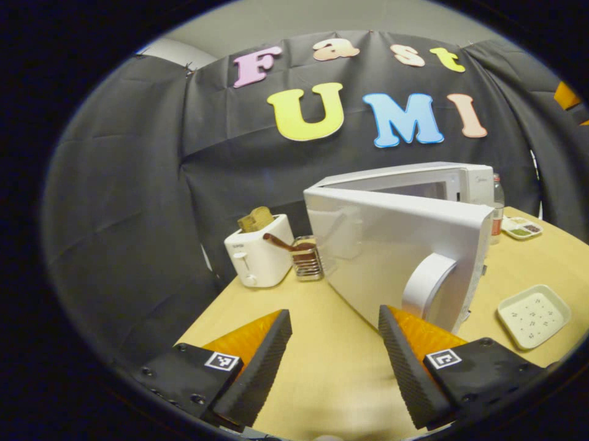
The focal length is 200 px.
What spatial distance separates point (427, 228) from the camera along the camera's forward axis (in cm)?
12.3

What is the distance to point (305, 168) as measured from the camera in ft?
2.63

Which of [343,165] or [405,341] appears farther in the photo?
[343,165]

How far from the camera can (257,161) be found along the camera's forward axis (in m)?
0.82

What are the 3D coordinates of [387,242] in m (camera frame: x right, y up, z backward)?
(0.093, -0.026, -0.181)

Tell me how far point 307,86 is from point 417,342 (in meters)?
1.03

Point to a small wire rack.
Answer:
[307, 259]

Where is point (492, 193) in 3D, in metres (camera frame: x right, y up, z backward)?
(0.449, 0.078, -0.275)

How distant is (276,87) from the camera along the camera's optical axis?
0.75 metres

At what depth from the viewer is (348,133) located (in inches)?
29.22

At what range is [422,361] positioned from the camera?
0.184ft

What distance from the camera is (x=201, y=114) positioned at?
806 mm

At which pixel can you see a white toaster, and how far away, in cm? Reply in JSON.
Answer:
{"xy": [259, 254], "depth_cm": 49.8}

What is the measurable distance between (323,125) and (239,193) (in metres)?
0.50

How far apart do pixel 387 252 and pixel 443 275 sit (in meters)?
0.09

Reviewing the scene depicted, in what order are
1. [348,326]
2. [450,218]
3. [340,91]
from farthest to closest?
1. [340,91]
2. [348,326]
3. [450,218]

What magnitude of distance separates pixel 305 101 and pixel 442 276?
929 mm

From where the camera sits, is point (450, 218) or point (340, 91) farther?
point (340, 91)

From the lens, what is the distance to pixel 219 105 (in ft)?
2.60
